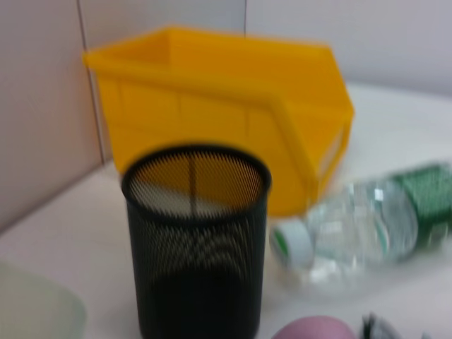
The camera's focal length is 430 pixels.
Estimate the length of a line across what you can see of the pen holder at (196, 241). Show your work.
Physical span ~ 7.2 cm
Opposite edges: (131, 241), (264, 241)
Span in the image = 264 - 131 = 133 px
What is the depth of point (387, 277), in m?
0.319
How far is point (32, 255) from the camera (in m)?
0.334
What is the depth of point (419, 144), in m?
0.509
